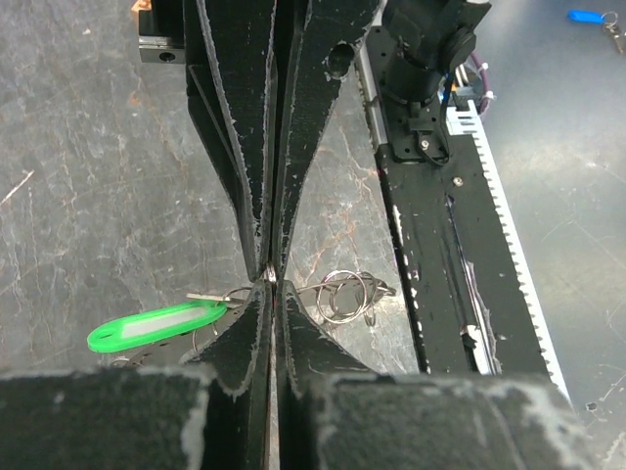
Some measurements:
Query: Looking at this photo, what's the depth of the surface at [110, 358]?
Result: 36.4 centimetres
Query: Let me know the depth of the surface at [279, 252].
Result: 14.4 centimetres
Query: Which of the surface at [155, 194] and the surface at [280, 332] is at the front, depth-wise?
Result: The surface at [280, 332]
Query: Which lies at a shorter distance from the camera: the surface at [554, 234] or the surface at [268, 114]?
Result: The surface at [268, 114]
Query: Can you tell how far the surface at [529, 222] is from the camera?
Result: 47.0 centimetres
Query: What is the distance between the surface at [529, 222] and the surface at [110, 358], measured point to point?
Result: 44.3 centimetres
Query: Distance, the surface at [268, 114] to the surface at [554, 234]?
Result: 44.0 centimetres
